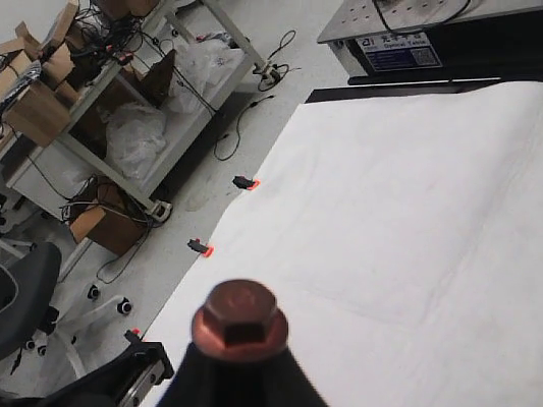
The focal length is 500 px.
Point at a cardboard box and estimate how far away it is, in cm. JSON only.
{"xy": [37, 114], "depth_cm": 220.1}
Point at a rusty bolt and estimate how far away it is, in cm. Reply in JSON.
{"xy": [240, 325], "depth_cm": 9.9}
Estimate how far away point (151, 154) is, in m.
2.76
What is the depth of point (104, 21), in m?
2.82
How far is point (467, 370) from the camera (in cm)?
41.2
